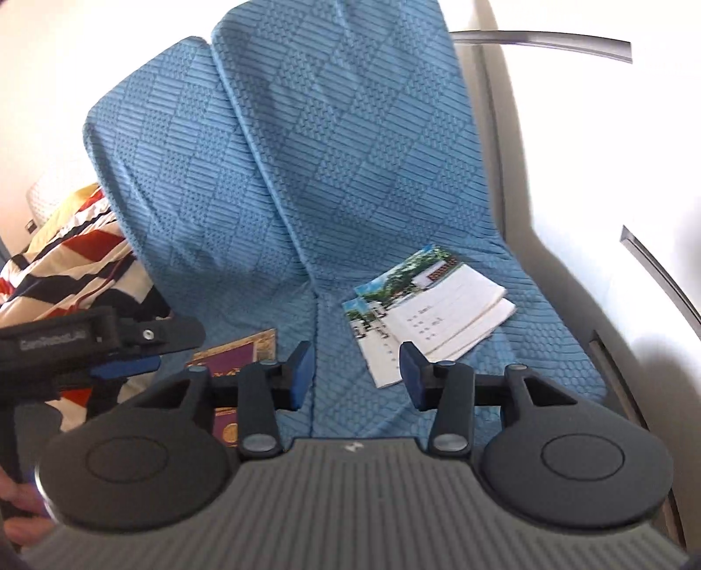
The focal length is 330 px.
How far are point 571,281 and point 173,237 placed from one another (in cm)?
72.4

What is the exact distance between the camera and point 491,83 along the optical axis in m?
0.470

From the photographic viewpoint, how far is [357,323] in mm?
504

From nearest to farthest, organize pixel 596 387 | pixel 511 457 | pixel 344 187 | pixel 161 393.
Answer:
1. pixel 511 457
2. pixel 161 393
3. pixel 596 387
4. pixel 344 187

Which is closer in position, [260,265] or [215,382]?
[215,382]

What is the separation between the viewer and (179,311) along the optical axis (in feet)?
2.105

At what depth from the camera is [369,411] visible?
388 mm

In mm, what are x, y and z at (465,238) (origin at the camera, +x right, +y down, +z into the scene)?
(193, -66, 551)

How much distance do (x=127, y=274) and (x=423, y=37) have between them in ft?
2.410

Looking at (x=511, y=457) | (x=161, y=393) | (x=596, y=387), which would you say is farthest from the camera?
(x=596, y=387)

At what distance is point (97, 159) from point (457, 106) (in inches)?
26.55

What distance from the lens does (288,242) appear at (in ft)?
1.847

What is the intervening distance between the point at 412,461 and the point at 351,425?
36.8 cm

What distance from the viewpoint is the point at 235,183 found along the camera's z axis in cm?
51.0

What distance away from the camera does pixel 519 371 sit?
0.082 m

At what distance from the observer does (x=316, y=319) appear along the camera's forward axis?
21.77 inches

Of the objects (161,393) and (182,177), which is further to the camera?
(182,177)

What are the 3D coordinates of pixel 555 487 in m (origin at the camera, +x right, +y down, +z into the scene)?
(0.035, 0.038, 0.040)

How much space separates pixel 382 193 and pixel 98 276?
64.6 cm

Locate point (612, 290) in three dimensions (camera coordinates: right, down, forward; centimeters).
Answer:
(34.6, 2.0, 33.9)

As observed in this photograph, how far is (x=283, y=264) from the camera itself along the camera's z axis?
595 millimetres

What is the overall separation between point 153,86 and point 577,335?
85.4cm
